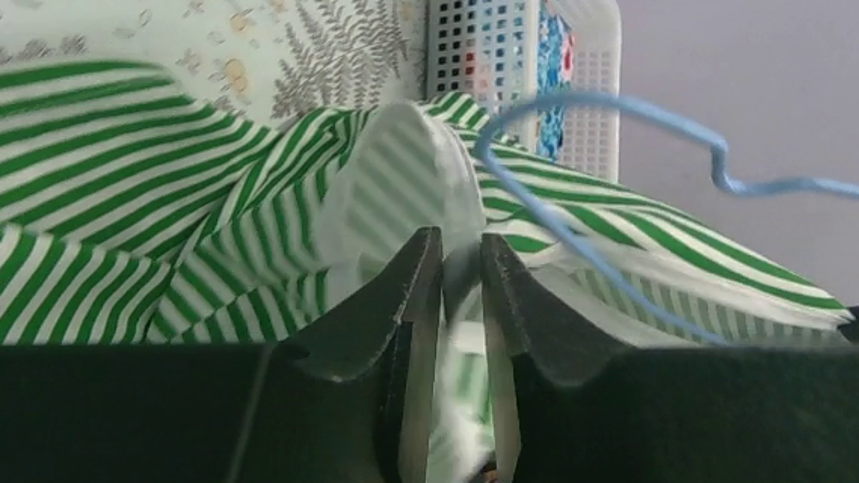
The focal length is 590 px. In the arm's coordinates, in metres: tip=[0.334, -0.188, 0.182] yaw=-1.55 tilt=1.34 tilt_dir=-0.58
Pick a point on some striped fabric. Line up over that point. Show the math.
Striped fabric: at (160, 218)
Going straight down, the gripper lands at: (45, 227)
Offset right in the picture ≈ 0.048 m
Offset up in the picture ≈ 0.003 m
Picture right, in the arm's axes = (cos(yaw), sin(yaw)) = (cos(-1.55), sin(-1.55)) = (0.021, -1.000)
Picture up, in the arm's axes = (-sin(yaw), cos(yaw)) = (1.000, 0.021)
Move = offset right × picture right + offset up × picture up = 0.048 × (0.021, -1.000) + 0.003 × (1.000, 0.021) = (0.004, -0.048) m
Target = tip + move = (0.334, -0.188) + (0.004, -0.048) = (0.338, -0.236) m
Length of the move = √(0.004² + (-0.048)²) = 0.048 m
Lined up before the move (within 0.02 m)? 0.048 ≥ 0.02, so no
